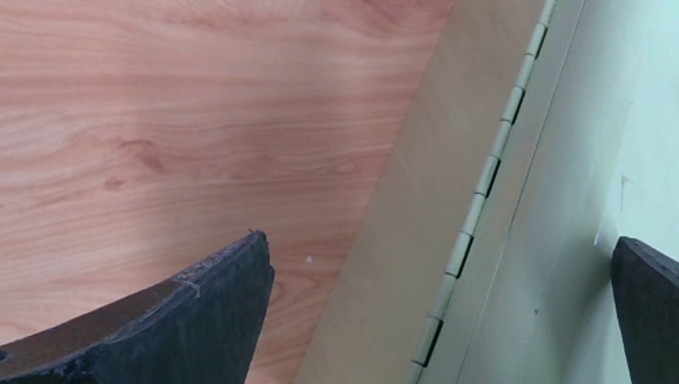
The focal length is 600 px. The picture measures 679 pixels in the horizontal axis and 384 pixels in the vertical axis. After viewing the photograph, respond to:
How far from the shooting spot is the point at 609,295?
0.139 m

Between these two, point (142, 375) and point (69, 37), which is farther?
point (69, 37)

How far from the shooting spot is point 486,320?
139 millimetres

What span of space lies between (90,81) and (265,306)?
0.219 metres

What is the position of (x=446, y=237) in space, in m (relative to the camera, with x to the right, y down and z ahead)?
(0.031, 0.013, 0.169)

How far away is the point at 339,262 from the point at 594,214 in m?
0.202

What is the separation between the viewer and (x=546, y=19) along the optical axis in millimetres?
170

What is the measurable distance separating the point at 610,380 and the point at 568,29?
97 millimetres

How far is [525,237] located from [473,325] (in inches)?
0.99

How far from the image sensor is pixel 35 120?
0.315m

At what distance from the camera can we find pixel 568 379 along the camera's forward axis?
0.132 m

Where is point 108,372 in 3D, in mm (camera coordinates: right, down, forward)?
(-29, 23, 84)

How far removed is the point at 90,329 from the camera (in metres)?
0.095

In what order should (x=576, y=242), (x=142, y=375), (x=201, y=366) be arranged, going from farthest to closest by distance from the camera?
(x=576, y=242)
(x=201, y=366)
(x=142, y=375)

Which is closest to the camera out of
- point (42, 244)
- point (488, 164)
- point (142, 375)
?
point (142, 375)

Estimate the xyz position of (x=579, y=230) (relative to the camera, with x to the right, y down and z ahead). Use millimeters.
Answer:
(59, 10, 140)

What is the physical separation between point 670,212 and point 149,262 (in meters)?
0.244

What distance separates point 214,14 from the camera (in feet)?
1.129

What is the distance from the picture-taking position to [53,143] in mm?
314

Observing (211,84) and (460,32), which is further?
(211,84)

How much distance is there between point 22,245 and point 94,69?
0.092 meters

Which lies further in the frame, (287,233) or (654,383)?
(287,233)

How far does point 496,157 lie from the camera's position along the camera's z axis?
16.1 cm
